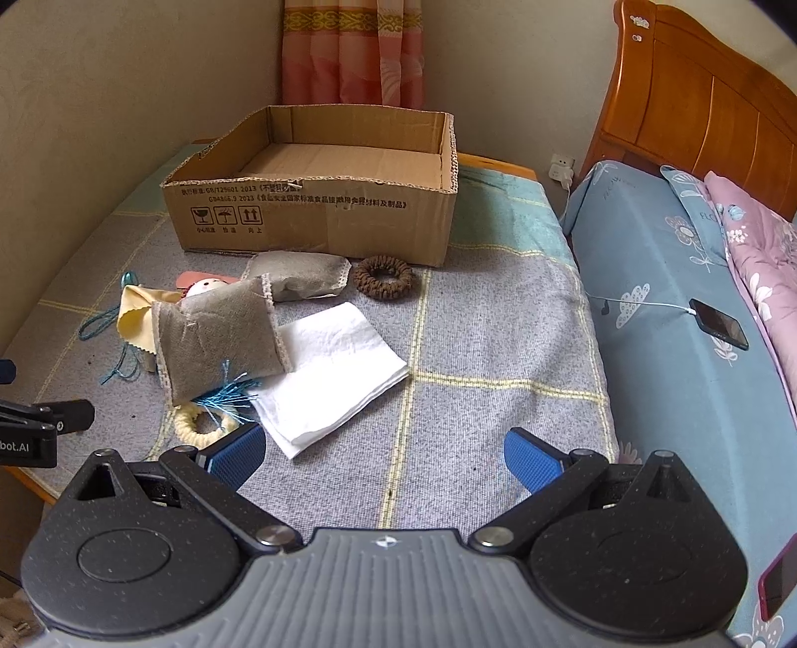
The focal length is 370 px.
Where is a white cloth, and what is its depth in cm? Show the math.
Position in the image: (344, 365)
Edges: (258, 415), (374, 329)
Apparent span = √((374 - 258)² + (415 - 329)²) = 144 px
Physical span ≈ 9.4 cm
Distance from the camera = focal length × physical span / apparent span = 370 × 9.4 / 144 = 24.2 cm
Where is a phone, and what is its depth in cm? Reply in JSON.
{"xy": [704, 313], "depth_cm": 47.5}
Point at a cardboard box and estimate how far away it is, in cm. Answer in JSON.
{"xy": [347, 181], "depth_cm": 24.9}
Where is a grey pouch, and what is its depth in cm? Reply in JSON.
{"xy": [300, 275], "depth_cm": 27.0}
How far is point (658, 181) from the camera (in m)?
0.842
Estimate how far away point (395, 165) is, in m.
0.412
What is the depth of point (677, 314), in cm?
50.7
